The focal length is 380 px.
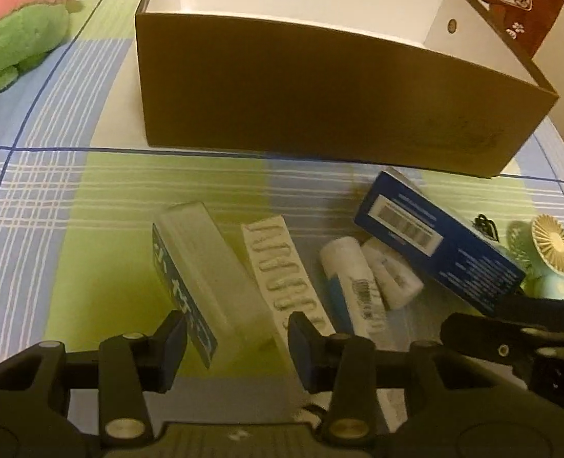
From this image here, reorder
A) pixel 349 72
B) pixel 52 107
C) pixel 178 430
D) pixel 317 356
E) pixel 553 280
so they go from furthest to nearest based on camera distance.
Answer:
pixel 52 107, pixel 553 280, pixel 349 72, pixel 317 356, pixel 178 430

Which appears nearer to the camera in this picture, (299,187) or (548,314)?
(548,314)

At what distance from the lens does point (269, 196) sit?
0.288m

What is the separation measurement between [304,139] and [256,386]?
0.188 metres

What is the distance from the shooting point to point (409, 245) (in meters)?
0.234

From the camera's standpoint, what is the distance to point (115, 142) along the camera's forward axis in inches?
11.31

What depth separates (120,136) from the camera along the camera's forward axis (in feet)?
0.956

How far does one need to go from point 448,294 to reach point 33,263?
30.3cm

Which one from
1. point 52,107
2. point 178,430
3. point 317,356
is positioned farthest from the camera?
point 52,107

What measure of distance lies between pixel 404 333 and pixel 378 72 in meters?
0.178

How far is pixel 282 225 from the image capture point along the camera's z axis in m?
0.221

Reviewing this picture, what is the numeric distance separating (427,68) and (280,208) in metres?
0.149

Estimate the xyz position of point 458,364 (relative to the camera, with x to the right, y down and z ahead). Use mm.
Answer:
(45, 33, 84)

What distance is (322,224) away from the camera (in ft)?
0.933

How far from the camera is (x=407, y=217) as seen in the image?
231 millimetres

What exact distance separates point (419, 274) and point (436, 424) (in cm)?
22.8

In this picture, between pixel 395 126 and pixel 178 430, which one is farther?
pixel 395 126

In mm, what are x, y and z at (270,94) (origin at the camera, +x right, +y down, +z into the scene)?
(-7, -93, 254)

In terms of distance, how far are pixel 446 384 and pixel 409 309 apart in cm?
18.5

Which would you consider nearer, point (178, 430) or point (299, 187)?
point (178, 430)

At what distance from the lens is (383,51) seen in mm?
226

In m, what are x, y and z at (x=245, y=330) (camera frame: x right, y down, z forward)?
(-0.017, 0.048, 0.176)

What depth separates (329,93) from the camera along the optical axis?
0.841 feet
